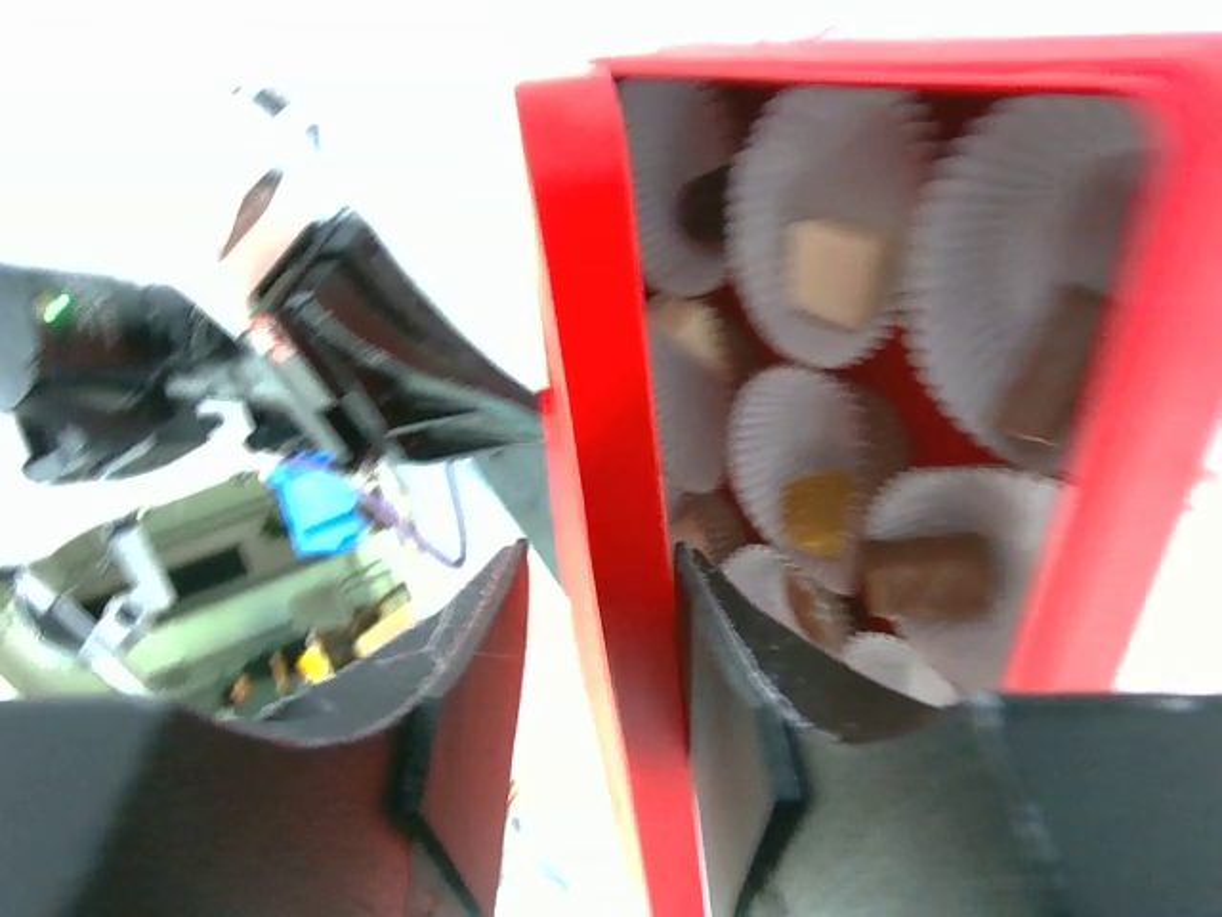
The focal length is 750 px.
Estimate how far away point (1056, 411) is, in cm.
17.3
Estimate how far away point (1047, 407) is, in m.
0.176
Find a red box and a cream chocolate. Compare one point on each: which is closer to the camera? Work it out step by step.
Red box: pixel (1156, 383), depth ≈ 13.0 cm
Cream chocolate: pixel (936, 577), depth ≈ 22.2 cm
Compare the depths: 13.0 < 22.2
Closer: red box
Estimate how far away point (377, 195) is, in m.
0.607
